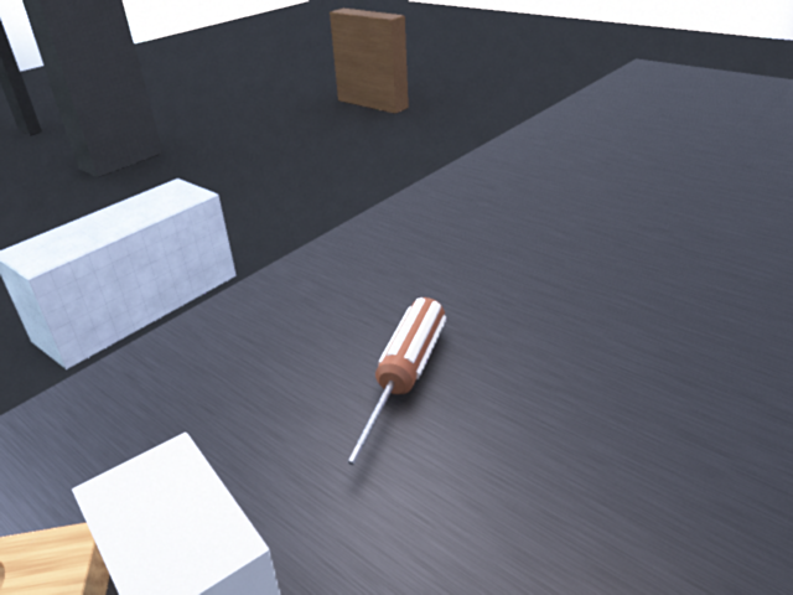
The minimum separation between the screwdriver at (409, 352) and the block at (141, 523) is 6 cm.
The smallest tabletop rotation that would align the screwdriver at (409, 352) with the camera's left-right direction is 71 deg.
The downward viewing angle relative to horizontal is 34 deg.
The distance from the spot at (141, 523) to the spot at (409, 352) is 16 cm.
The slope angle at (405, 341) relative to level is 7 deg.
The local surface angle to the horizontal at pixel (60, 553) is 0 deg.
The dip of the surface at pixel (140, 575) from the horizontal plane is 0 deg.
